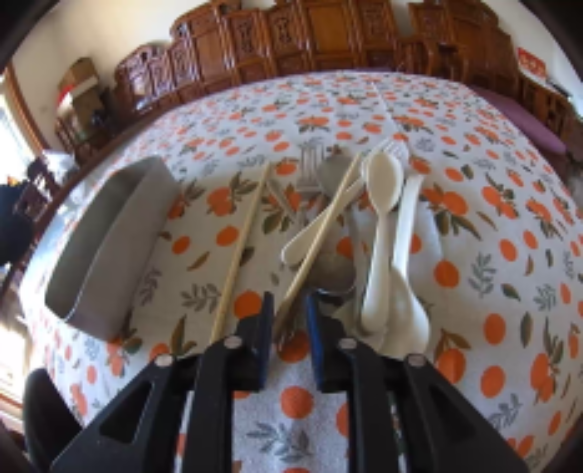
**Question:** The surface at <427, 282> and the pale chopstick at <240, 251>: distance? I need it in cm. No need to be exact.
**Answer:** 14 centimeters.

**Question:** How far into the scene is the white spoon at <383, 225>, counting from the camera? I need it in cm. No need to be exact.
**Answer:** 15 centimeters.

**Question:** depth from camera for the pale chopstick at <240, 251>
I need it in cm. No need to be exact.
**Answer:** 17 centimeters.

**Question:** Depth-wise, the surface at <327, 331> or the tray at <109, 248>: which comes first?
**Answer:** The surface at <327, 331>.

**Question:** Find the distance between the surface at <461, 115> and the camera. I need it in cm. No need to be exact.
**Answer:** 24 centimeters.

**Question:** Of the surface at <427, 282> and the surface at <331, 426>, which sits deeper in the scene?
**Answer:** The surface at <427, 282>.

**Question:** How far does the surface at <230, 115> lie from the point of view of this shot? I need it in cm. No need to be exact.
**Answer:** 38 centimeters.

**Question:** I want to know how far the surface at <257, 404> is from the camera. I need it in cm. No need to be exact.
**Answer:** 10 centimeters.

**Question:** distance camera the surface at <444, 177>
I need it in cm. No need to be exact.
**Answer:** 17 centimeters.

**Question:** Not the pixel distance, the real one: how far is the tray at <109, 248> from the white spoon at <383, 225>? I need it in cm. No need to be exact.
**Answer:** 22 centimeters.

